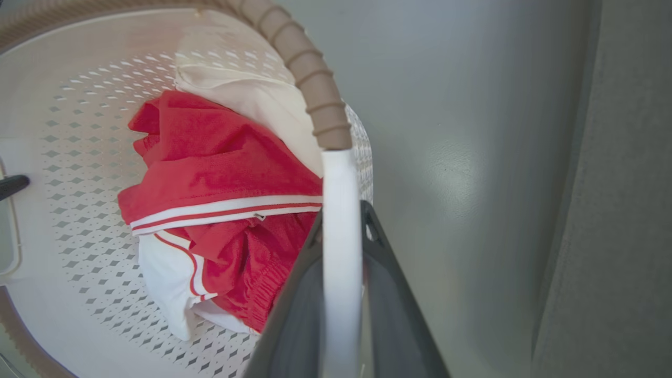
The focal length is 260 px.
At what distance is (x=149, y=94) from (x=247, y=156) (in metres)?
0.129

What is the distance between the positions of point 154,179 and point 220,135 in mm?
54

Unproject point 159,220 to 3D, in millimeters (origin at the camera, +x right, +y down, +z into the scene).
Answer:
(-115, 21, 166)

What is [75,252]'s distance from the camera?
0.216m

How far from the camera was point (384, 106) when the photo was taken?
0.209 metres

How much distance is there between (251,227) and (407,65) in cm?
16.9

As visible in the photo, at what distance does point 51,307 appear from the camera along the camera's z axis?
18.4 centimetres

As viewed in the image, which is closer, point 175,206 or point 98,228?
point 175,206

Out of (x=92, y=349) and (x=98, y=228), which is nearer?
(x=92, y=349)

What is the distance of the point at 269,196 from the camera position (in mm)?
168

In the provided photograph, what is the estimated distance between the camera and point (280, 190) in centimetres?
17.1

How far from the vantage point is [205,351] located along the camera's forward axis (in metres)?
0.180

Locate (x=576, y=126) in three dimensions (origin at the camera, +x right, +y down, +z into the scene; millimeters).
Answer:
(159, -40, 165)

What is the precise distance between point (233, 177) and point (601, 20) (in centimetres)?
25.1

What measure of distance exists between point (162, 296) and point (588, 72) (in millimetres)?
345

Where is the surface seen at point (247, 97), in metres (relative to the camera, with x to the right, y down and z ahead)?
(-0.060, -0.061, 0.172)

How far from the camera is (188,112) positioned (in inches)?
6.83

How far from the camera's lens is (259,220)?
178 mm

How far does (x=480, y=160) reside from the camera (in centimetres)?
19.8

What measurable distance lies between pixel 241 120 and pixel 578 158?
0.722 feet

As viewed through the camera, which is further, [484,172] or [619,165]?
[484,172]
